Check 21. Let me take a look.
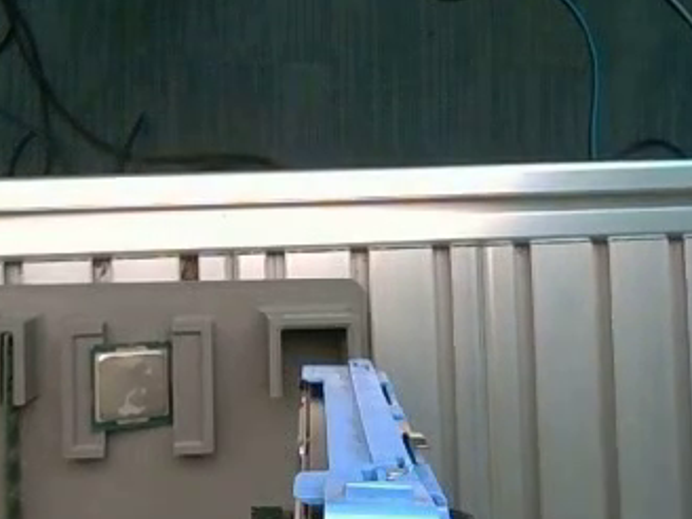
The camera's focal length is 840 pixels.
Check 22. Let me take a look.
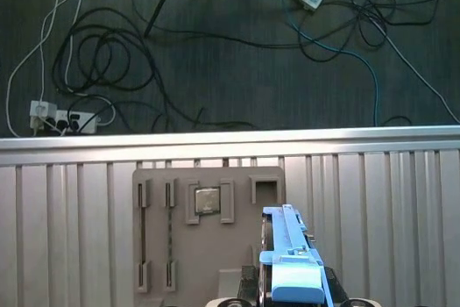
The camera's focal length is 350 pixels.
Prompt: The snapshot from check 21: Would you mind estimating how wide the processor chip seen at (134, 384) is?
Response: 33 millimetres.

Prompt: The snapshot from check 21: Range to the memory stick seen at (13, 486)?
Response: 361 millimetres.

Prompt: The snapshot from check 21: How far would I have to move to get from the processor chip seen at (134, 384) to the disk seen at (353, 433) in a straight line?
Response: 210 millimetres.

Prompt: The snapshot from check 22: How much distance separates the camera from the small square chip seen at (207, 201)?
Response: 471 millimetres.

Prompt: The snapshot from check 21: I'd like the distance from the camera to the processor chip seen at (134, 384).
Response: 366 millimetres.

